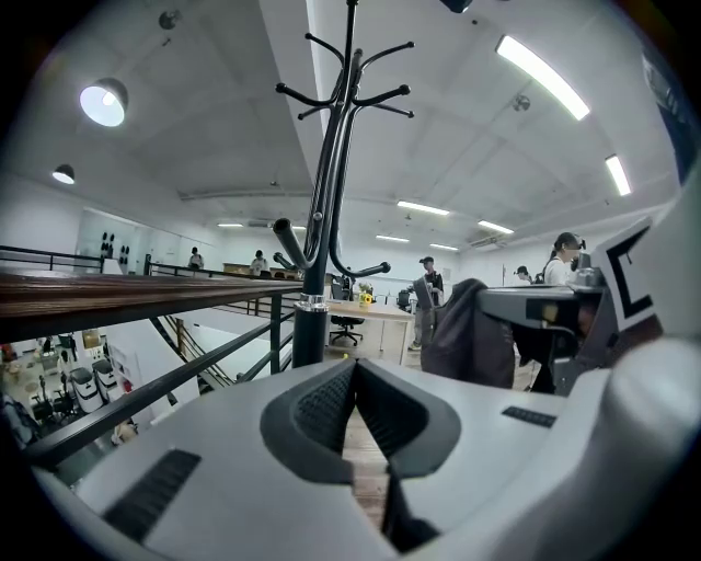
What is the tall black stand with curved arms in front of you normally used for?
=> It is normally used for hanging up coats, hats and bags.
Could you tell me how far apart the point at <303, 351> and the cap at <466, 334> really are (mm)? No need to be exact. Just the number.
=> 213
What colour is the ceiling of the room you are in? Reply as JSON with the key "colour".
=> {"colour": "white"}
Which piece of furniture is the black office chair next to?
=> The black office chair is next to a light-coloured table.
